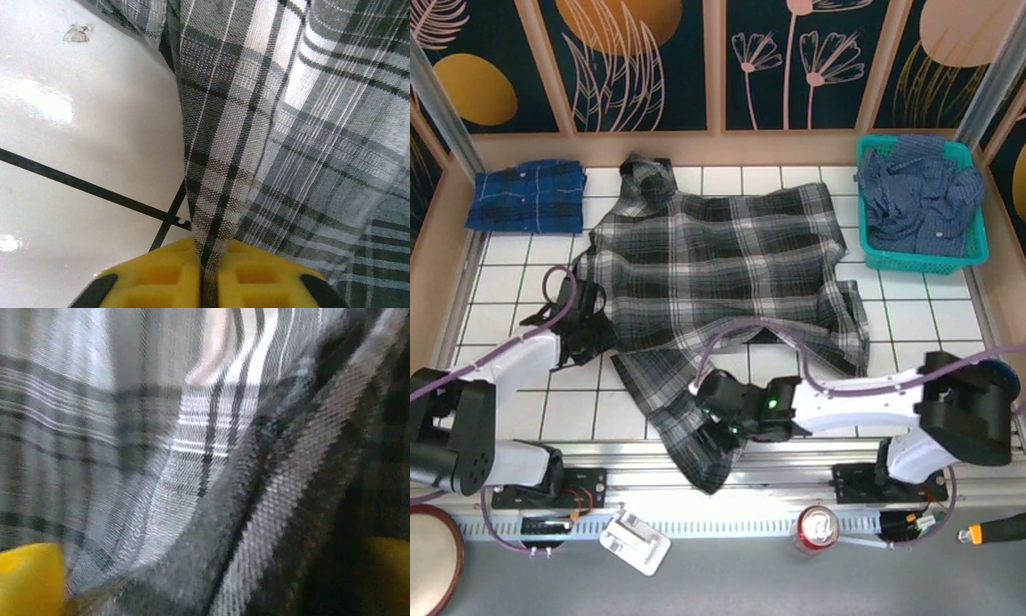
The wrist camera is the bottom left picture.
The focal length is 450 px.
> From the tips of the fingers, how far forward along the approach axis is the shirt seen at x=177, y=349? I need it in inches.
Roughly 1.4 inches.
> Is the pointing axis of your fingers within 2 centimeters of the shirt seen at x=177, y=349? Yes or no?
No.
